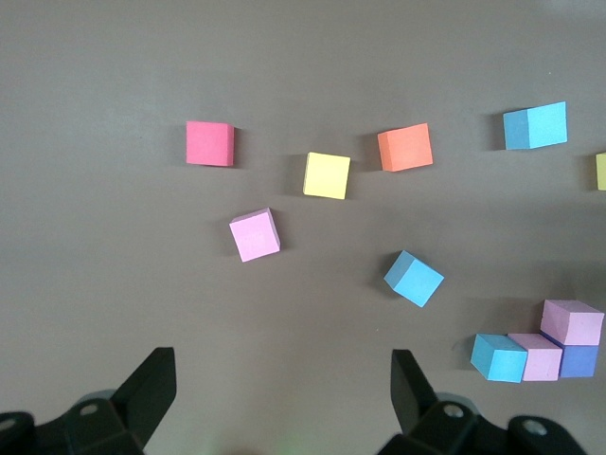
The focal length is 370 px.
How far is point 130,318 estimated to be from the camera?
2.070 ft

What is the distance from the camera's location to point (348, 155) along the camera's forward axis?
60.0 cm

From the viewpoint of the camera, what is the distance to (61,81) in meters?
0.55

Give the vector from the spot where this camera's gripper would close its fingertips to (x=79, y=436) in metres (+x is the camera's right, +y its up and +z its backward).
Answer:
(-0.047, 0.010, 0.072)

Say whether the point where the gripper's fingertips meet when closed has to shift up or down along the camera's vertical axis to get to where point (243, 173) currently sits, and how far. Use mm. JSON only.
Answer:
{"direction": "up", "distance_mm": 156}

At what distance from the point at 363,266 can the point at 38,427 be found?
22.09 inches

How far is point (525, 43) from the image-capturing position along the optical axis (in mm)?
583

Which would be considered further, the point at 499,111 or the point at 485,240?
the point at 485,240

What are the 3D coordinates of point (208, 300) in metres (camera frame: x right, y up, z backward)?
(-0.168, -0.120, -0.633)

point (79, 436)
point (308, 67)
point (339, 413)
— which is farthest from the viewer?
point (339, 413)

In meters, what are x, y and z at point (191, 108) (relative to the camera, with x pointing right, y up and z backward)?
(-0.179, 0.192, -0.572)

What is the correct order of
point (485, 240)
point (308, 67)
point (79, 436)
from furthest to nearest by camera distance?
point (485, 240) → point (308, 67) → point (79, 436)

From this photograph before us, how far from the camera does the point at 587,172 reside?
630 millimetres

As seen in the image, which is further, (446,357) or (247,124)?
(446,357)

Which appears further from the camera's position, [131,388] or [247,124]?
[247,124]

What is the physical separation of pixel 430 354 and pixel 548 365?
0.20 m

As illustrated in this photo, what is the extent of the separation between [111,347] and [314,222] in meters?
0.42

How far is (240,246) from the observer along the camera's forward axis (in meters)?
0.56

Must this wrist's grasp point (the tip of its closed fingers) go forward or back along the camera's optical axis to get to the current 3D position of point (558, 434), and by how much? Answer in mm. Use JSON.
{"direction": "back", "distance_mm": 70}

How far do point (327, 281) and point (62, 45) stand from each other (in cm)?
54.9

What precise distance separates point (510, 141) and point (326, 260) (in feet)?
1.18

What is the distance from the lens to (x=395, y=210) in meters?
0.62

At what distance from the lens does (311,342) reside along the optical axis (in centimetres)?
65.9

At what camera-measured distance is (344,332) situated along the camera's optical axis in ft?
2.16

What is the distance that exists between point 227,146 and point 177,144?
105 millimetres

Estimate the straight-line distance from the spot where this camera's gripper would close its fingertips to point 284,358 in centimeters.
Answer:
52.6

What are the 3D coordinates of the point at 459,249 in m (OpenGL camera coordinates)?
(0.270, -0.032, -0.643)
